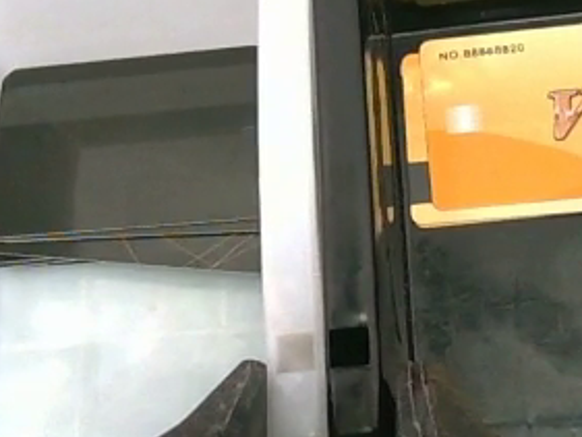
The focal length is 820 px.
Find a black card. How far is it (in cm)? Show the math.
Position in the image: (121, 152)
Edge pixels: (117, 61), (121, 262)
Apparent span = sqrt((121 - 117)^2 + (262 - 61)^2) = 201 px
Actual span ≈ 5.8 cm
Distance from the camera = focal length * actual span / apparent span = 820 * 5.8 / 201 = 23.7 cm
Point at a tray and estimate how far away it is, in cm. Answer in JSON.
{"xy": [286, 92], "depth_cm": 15.7}
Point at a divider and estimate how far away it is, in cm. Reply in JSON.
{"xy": [297, 259], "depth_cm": 14.5}
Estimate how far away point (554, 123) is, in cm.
22.9
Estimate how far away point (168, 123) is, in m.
0.225
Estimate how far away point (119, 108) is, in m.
0.229
